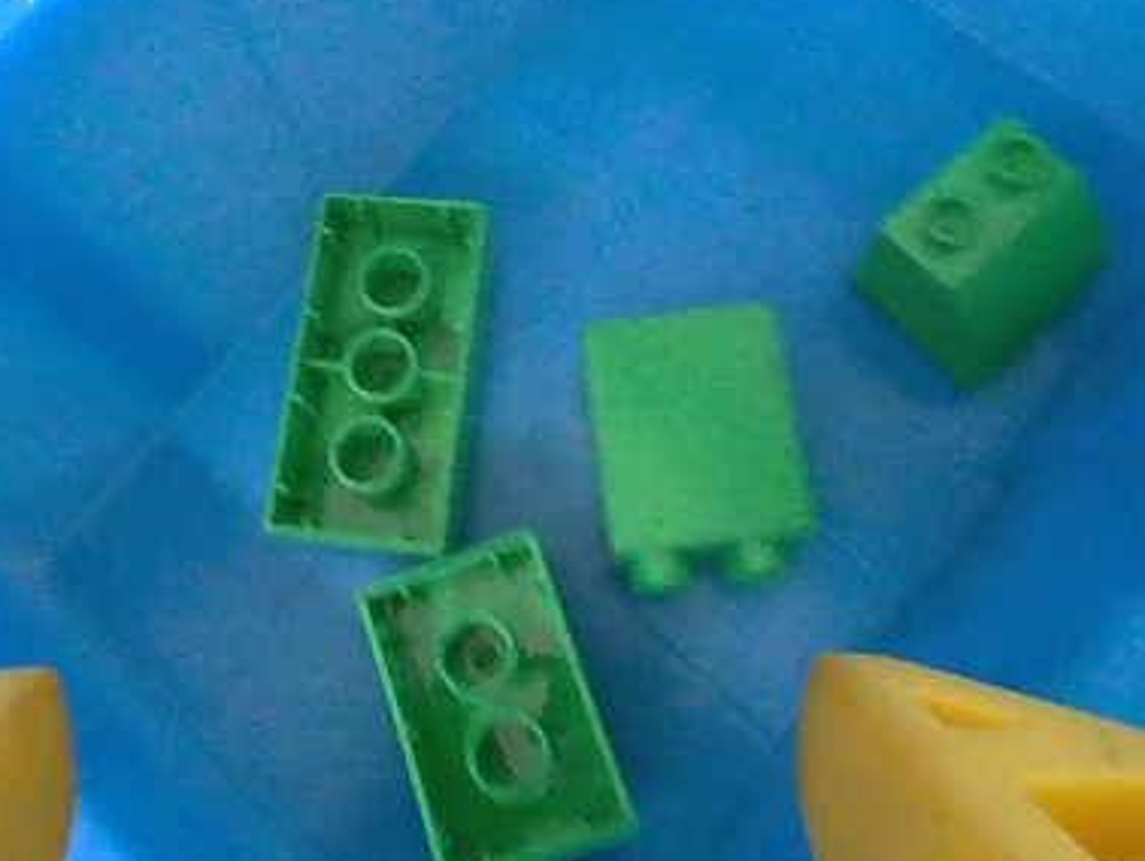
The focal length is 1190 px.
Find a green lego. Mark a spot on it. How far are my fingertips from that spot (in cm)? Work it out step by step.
Where the fingertips would meet: pixel (438, 719), depth ≈ 9.3 cm
Green lego: pixel (513, 762), depth ≈ 18.7 cm
Ahead = object depth - fingertip depth = 18.7 - 9.3 = 9.4 cm
Right of the fingertips ≈ 1.3 cm
Down from the fingertips ≈ 4.3 cm
Distance = sqrt(ahead^2 + right^2 + down^2) = sqrt(9.4^2 + 1.3^2 + 4.3^2) = 10.4 cm
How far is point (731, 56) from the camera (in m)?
0.247
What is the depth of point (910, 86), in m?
0.239
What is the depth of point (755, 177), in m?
0.237
